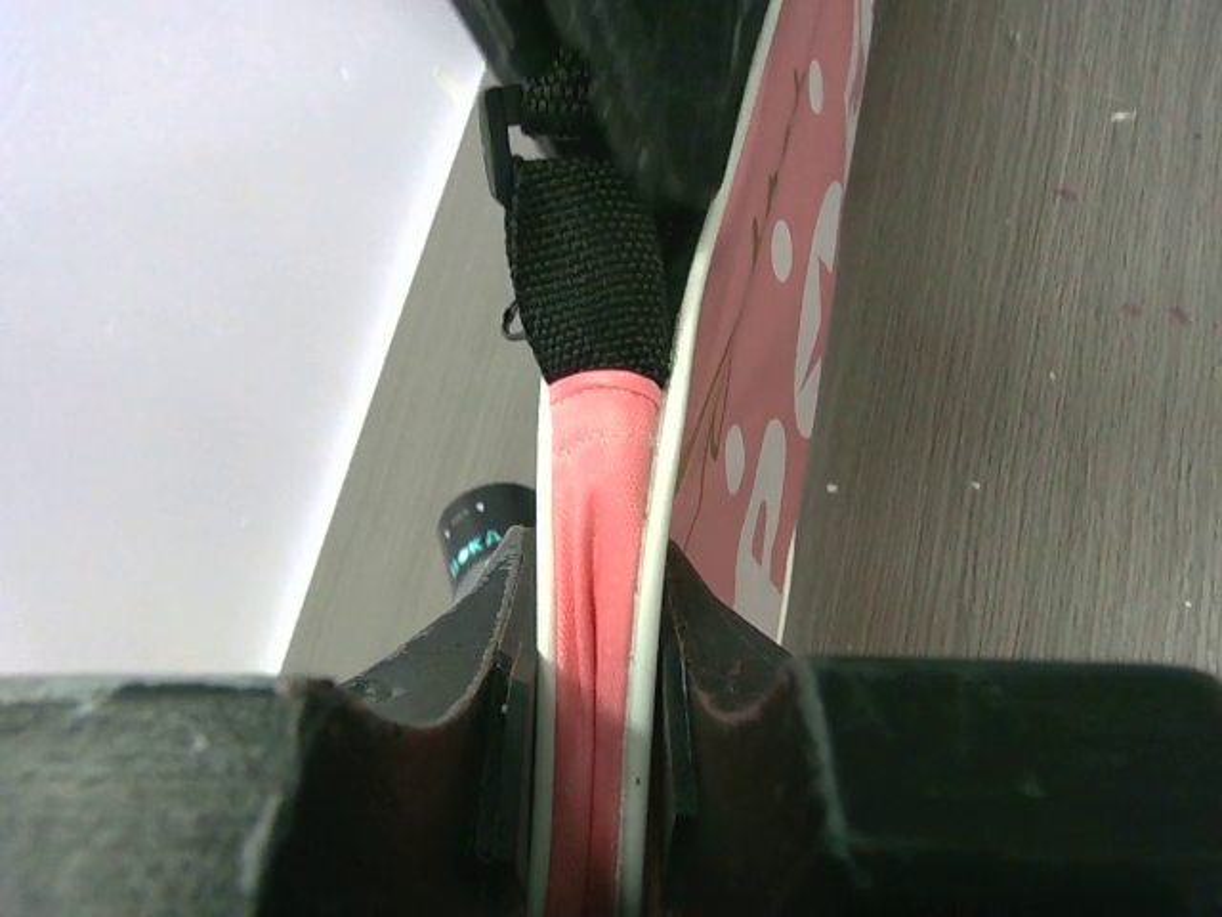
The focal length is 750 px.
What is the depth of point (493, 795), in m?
0.08
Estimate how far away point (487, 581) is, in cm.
11.7
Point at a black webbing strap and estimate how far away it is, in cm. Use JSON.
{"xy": [583, 239], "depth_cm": 9.7}
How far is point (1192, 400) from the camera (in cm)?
24.6
